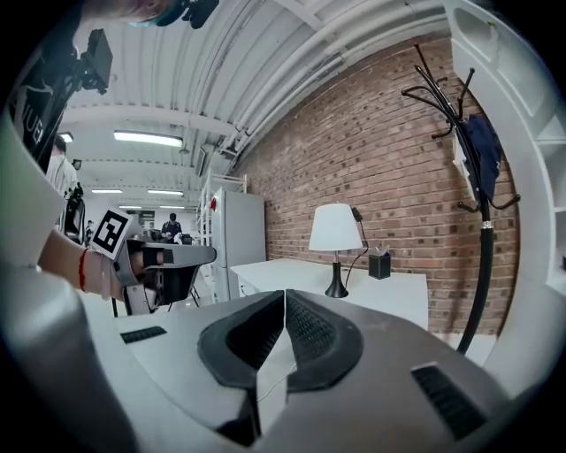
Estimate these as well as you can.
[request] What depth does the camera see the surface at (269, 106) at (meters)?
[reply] 1.28 m
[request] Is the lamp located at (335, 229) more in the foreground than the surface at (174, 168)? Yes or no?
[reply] yes
